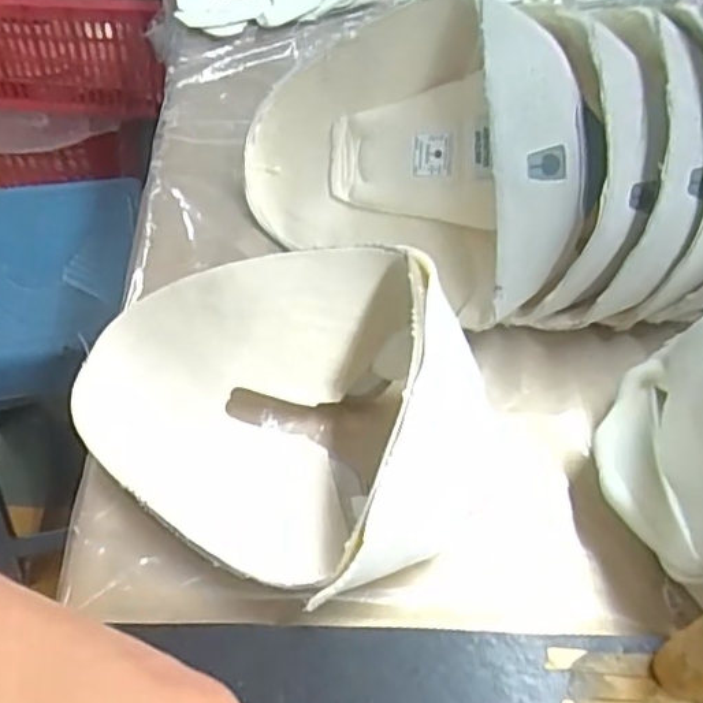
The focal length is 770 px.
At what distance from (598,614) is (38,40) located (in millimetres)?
1046

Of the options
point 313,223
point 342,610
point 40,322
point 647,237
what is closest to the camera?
point 342,610

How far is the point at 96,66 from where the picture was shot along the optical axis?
110.9 centimetres

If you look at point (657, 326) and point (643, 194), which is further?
point (657, 326)

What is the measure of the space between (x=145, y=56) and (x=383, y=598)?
3.068 feet

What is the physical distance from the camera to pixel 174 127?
0.594 m

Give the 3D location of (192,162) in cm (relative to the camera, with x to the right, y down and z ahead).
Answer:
(-11.9, -14.2, 57.4)

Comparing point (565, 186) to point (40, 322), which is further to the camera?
point (40, 322)

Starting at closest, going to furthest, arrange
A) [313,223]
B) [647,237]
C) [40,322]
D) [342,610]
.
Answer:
[342,610] → [647,237] → [313,223] → [40,322]

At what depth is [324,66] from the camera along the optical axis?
498mm

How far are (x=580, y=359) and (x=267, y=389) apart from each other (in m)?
0.196

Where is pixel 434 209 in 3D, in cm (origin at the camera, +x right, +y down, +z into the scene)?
(5.2, -8.9, 49.0)

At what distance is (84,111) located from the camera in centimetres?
116.0

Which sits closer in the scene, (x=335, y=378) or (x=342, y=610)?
(x=342, y=610)

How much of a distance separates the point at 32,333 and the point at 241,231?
0.356m

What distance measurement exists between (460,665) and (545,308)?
22.0cm

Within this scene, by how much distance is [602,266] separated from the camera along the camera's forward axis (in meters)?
0.452

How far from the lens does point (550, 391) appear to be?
47.2cm

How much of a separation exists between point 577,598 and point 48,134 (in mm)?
1108

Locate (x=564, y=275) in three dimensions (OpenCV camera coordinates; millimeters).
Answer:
(122, -44, 455)

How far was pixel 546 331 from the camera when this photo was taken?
0.490 metres

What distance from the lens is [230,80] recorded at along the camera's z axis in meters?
0.644

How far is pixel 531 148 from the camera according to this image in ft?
1.385
